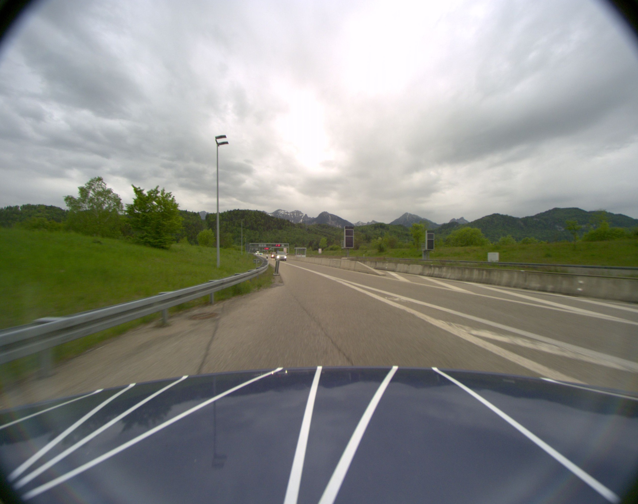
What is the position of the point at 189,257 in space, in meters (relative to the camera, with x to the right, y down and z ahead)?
(-12.73, 0.24, 21.78)

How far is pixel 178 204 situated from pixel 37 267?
1726cm

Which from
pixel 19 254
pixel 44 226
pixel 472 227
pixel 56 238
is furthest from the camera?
pixel 472 227

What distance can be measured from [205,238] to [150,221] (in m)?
46.8

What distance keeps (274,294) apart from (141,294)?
4.38 metres

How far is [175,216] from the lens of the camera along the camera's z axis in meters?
22.7

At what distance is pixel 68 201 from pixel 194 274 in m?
27.0

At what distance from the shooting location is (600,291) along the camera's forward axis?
8754 mm

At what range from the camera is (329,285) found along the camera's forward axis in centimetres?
1110

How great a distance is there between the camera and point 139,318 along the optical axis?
3847mm

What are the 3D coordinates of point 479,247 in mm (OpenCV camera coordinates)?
(28762, -1252, 40368)

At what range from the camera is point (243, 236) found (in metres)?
64.1

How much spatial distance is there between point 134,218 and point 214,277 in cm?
1422

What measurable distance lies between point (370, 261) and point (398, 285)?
14.5 m

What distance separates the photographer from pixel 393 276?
16.0m

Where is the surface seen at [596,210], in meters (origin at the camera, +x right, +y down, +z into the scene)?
(45.16, -7.17, 36.70)

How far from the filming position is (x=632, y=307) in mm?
7551

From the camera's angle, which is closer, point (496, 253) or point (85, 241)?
point (85, 241)

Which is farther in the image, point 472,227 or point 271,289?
point 472,227

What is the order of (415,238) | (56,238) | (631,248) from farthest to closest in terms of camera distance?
(415,238) > (631,248) > (56,238)

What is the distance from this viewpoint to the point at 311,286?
11.1m

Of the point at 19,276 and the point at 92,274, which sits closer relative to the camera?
the point at 19,276

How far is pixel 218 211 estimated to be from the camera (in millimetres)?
17516
